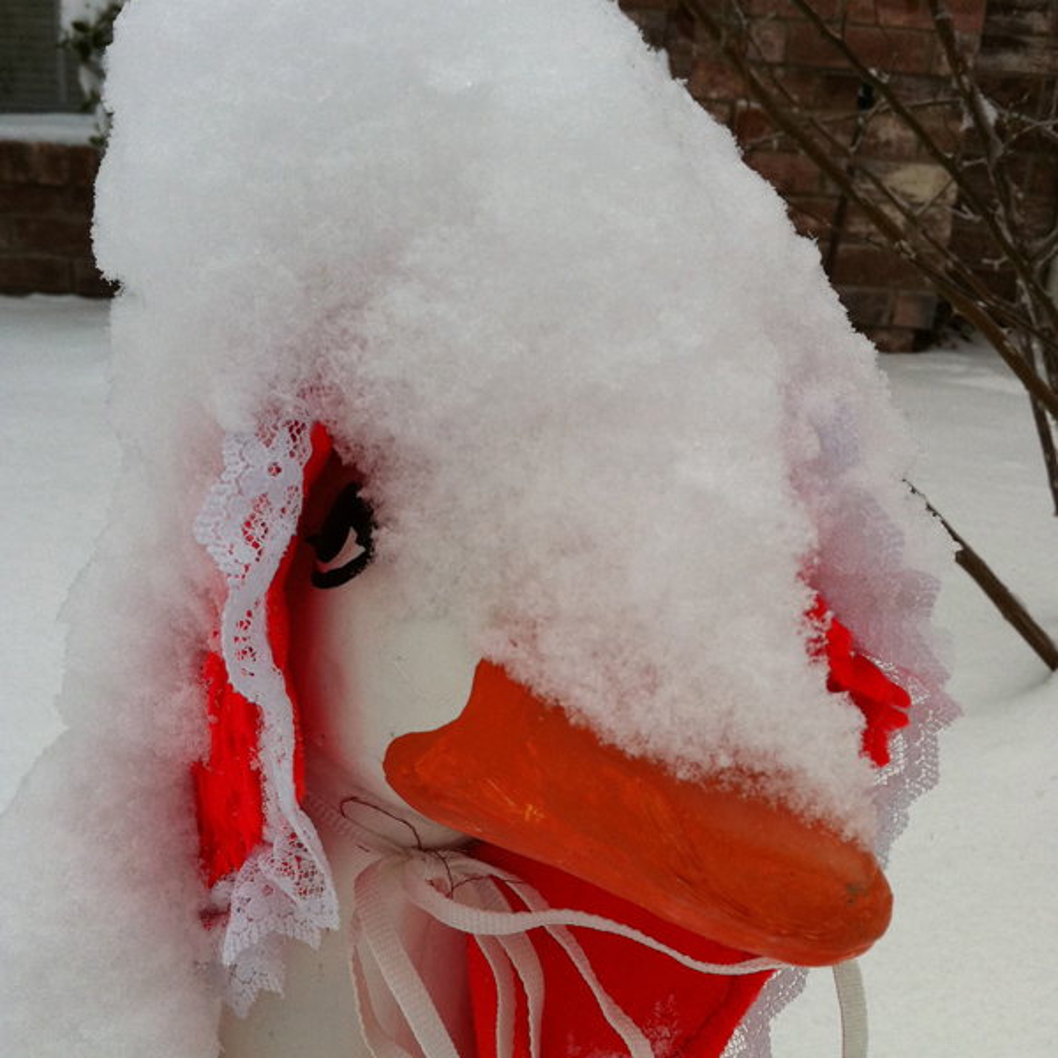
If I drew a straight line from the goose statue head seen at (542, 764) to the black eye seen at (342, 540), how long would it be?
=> 6.6cm
